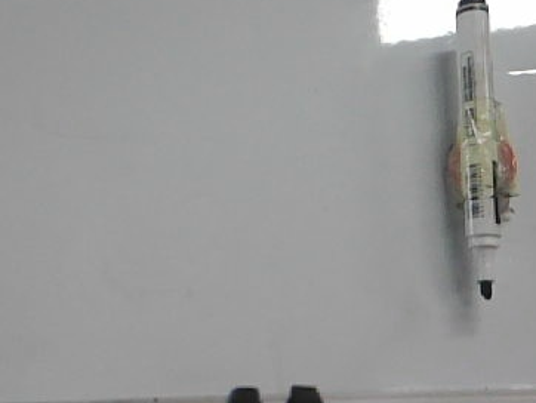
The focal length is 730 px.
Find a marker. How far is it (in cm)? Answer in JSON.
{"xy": [484, 169], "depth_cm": 31.3}
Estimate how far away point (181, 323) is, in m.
0.33
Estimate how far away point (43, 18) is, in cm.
37.5
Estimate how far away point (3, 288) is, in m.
0.33
